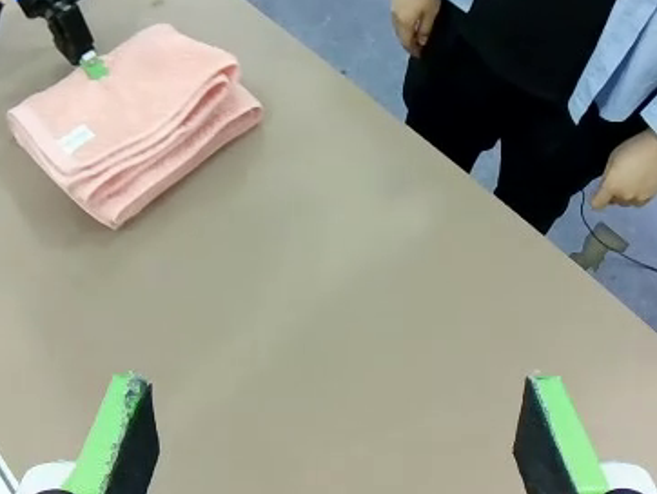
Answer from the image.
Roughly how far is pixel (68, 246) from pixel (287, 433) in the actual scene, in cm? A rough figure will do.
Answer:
I'd say 31 cm.
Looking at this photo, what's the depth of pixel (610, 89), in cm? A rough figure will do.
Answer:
71 cm or so.
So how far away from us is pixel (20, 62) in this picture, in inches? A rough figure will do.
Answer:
Maybe 32 in.
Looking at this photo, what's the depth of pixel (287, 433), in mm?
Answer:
The depth is 589 mm.
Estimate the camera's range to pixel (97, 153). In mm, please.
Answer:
That's 673 mm.
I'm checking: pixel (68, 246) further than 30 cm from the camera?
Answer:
yes
